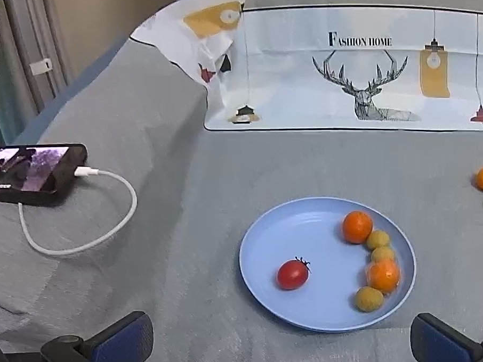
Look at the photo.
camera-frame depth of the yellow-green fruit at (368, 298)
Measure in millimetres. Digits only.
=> 394
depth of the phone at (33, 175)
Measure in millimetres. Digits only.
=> 303
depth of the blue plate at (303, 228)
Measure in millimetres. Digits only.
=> 485
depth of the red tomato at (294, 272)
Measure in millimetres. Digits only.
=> 414
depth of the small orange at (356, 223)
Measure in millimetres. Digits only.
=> 461
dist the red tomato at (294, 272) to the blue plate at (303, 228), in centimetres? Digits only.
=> 8.4
